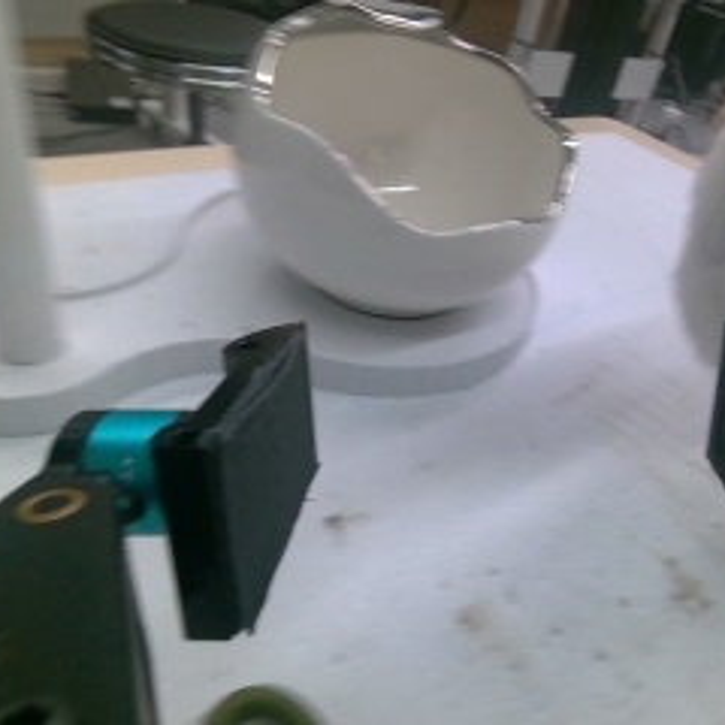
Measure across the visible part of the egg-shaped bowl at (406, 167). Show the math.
Actual size ≈ 12.7 cm
Edges: (248, 61), (534, 259)
Size in the image = √((534 − 248)² + (259 − 61)²) = 348 px
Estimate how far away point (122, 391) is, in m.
0.224
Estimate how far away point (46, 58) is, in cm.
205.2
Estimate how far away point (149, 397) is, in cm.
22.9
